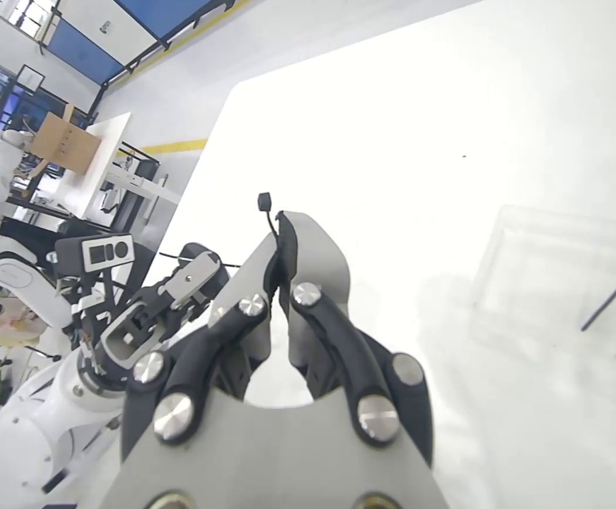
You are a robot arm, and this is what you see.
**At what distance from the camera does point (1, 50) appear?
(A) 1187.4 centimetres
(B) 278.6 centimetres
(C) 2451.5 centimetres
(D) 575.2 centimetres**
B

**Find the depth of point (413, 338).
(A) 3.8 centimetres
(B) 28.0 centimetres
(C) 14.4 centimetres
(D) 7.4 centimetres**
B

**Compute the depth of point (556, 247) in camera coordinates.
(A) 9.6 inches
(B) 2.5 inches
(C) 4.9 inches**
A

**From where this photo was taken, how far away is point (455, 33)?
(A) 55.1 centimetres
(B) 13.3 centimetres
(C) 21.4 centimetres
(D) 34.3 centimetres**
D

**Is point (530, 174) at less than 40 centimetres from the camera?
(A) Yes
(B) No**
A

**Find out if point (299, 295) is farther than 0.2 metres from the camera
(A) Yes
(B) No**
B

